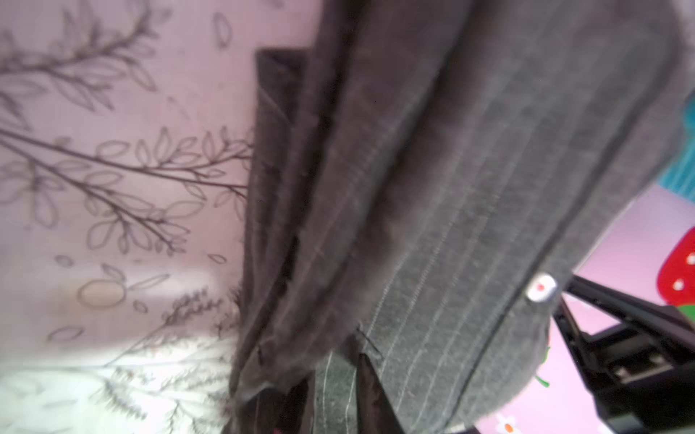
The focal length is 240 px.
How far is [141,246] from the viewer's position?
0.062 metres

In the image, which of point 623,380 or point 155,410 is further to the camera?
point 623,380

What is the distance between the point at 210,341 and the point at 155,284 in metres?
0.031

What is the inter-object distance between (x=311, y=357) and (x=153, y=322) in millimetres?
49

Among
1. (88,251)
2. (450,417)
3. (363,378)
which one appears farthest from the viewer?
(450,417)

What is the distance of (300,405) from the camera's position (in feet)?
0.224

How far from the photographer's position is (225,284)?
0.261 feet

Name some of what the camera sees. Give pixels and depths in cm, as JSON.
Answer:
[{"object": "shirt", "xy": [470, 210], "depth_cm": 7.1}]

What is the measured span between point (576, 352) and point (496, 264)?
0.485 feet

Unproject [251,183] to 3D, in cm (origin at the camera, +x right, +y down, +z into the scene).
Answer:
(-2.4, -1.1, 6.8)

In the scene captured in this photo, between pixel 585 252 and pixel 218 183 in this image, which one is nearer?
pixel 218 183

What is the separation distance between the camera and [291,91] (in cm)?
6.1

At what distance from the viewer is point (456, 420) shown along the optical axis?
134 mm

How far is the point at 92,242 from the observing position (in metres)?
0.056

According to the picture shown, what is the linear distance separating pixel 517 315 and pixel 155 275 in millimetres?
137

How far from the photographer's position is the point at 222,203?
67mm

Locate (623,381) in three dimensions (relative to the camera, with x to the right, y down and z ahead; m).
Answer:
(0.169, 0.084, 0.143)

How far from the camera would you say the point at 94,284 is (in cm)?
6.1
